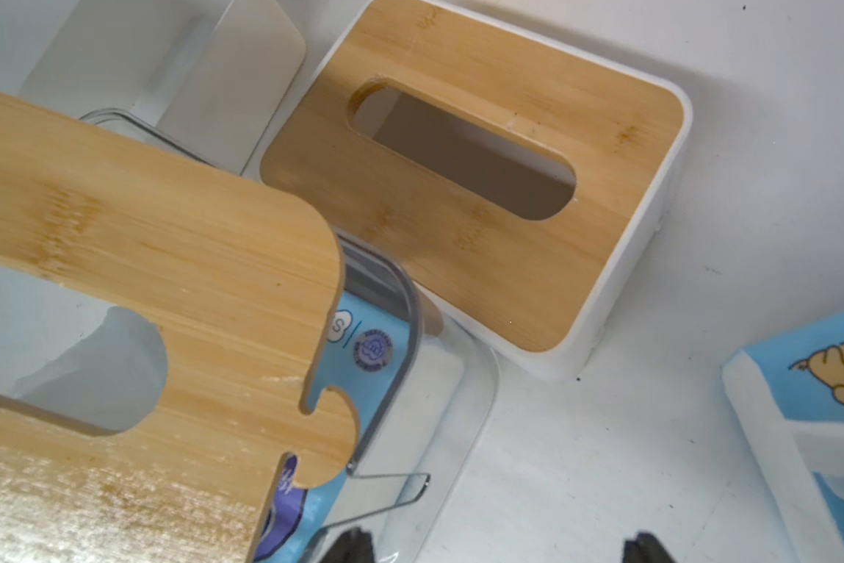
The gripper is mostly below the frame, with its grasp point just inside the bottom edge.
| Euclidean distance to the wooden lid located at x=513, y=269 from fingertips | 11.0 centimetres |
